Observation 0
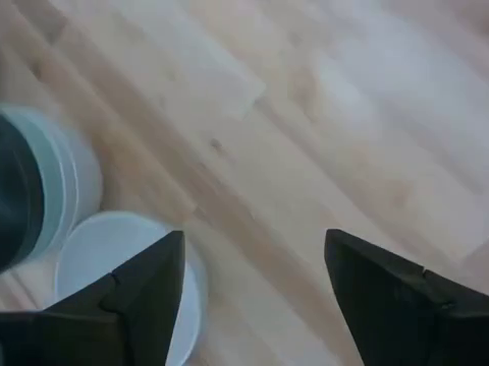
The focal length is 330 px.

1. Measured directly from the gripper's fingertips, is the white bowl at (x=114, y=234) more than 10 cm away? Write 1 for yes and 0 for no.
1
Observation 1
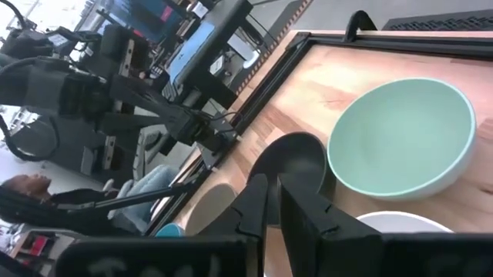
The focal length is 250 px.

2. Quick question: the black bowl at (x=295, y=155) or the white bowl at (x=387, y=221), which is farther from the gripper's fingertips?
the black bowl
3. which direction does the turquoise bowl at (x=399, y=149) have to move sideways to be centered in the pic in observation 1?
left
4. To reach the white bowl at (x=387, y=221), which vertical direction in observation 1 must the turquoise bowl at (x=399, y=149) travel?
down
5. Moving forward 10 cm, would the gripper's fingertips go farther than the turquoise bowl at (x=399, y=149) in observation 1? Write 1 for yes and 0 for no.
0
